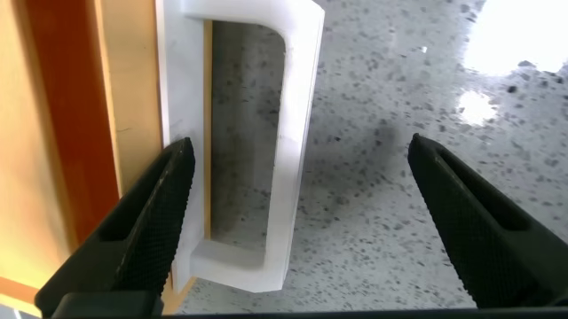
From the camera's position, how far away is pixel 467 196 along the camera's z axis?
0.272ft

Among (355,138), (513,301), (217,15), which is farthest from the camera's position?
(355,138)

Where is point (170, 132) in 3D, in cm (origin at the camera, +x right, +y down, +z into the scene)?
(-4.4, -1.1, 11.7)

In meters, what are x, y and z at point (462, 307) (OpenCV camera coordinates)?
(0.113, 0.091, 0.174)

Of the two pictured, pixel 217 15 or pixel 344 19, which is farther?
pixel 344 19

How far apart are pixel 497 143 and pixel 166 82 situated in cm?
15.1

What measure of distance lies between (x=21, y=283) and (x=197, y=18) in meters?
0.155

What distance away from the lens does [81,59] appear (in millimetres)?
100

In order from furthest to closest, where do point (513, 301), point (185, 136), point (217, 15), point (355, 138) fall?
point (355, 138) → point (185, 136) → point (217, 15) → point (513, 301)

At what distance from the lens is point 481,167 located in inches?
5.58

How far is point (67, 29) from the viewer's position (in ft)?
0.315

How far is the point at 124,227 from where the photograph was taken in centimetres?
7.8

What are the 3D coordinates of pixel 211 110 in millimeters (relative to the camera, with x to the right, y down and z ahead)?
(-37, -26, 157)

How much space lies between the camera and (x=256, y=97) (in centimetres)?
15.7

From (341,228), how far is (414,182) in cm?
5.0

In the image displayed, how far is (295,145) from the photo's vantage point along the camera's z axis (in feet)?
0.399

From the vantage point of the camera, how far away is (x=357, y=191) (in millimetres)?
163

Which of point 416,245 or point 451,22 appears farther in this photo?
point 416,245

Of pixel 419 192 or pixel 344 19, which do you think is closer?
pixel 344 19

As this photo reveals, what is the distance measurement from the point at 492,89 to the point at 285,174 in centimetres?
10.1

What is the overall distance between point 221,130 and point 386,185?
0.099 m

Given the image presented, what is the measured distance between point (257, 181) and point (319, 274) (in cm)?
7.7

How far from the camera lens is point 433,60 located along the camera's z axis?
0.130 m
